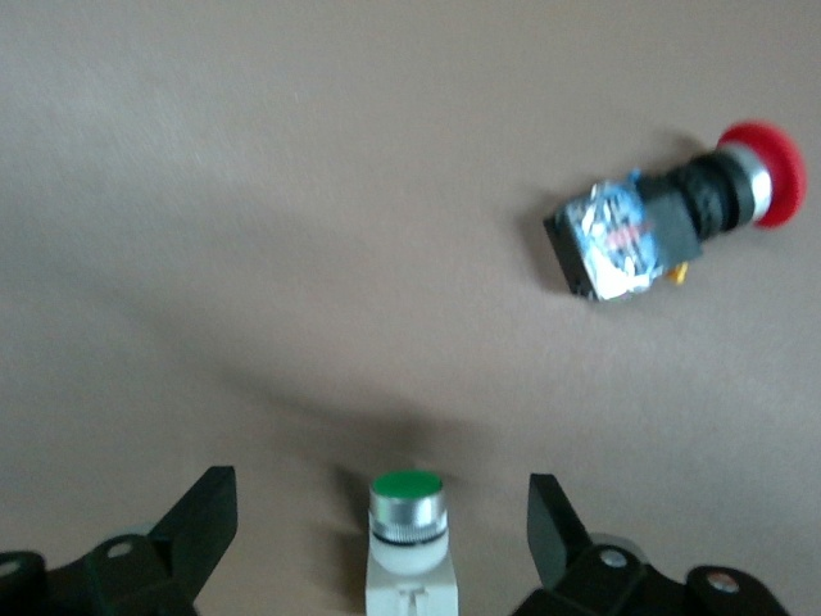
Placing cropped thumbnails of the upright green-capped button at [407, 534] and the red-capped button at [674, 235] side by side in their original left-to-right order, which would be at the right end, the red-capped button at [674, 235] or the upright green-capped button at [407, 534]?
=> the red-capped button
Which way would a fan aimed from the upright green-capped button at [407, 534] at the red-capped button at [674, 235] push the air, right or left as seen by the camera?
=> right
